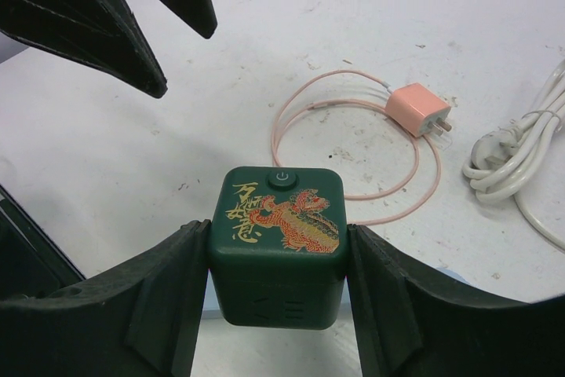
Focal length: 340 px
Prompt: is the green plug cube thinner than 10 centimeters across
Response: yep

